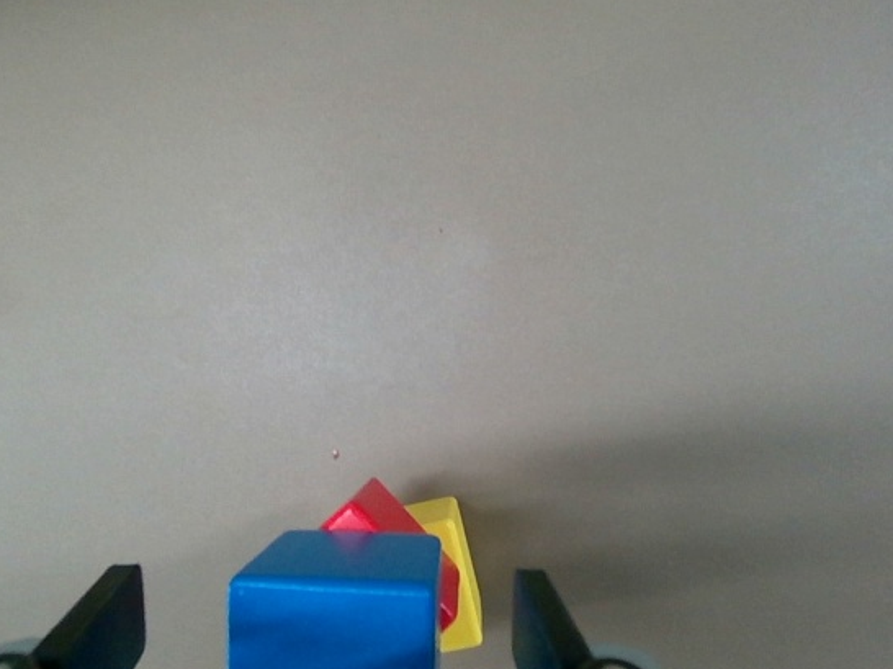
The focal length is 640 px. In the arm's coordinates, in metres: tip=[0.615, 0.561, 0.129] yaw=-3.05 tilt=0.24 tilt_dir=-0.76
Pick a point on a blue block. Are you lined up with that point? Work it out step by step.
Blue block: pixel (331, 610)
Where the gripper would land: (335, 586)
Gap right in the image ≈ 0.003 m
Gap up in the image ≈ 0.001 m
Image right, in the arm's axes = (cos(yaw), sin(yaw)) = (cos(-3.05), sin(-3.05)) = (-0.996, -0.091)
Image up, in the arm's axes = (-sin(yaw), cos(yaw)) = (0.091, -0.996)
Move = gap right × image right + gap up × image up = 0.003 × (-0.996, -0.091) + 0.001 × (0.091, -0.996) = (-0.003, -0.001) m
Goal = tip + move = (0.615, 0.561) + (-0.003, -0.001) = (0.612, 0.560) m
Distance to move = √((-0.003)² + (-0.001)²) = 0.003 m
Lined up (within 0.02 m)? 0.003 < 0.02, so yes
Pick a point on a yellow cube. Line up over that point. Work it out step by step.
Yellow cube: pixel (435, 516)
Where the gripper would land: (335, 586)
Gap right in the image ≈ 0.019 m
Gap up in the image ≈ 0.000 m
Image right, in the arm's axes = (cos(yaw), sin(yaw)) = (cos(-3.05), sin(-3.05)) = (-0.996, -0.091)
Image up, in the arm's axes = (-sin(yaw), cos(yaw)) = (0.091, -0.996)
Move = gap right × image right + gap up × image up = 0.019 × (-0.996, -0.091) + 0.000 × (0.091, -0.996) = (-0.019, -0.002) m
Goal = tip + move = (0.615, 0.561) + (-0.019, -0.002) = (0.596, 0.559) m
Distance to move = √((-0.019)² + (-0.002)²) = 0.019 m
Lined up before the move (within 0.02 m)? 0.019 < 0.02, so yes
